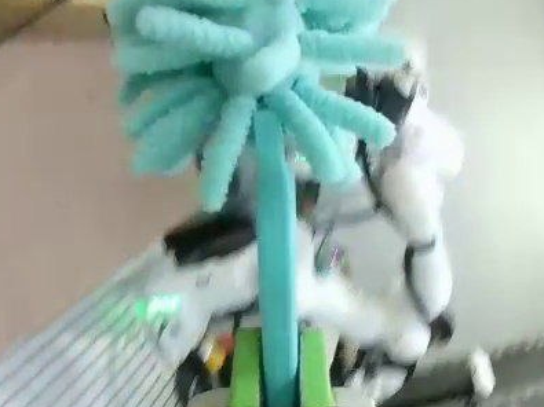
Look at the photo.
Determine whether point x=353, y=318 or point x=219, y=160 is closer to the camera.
Should be point x=219, y=160.
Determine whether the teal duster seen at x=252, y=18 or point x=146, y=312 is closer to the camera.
Should be the teal duster seen at x=252, y=18.
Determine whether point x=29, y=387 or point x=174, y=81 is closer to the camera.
Should be point x=174, y=81.
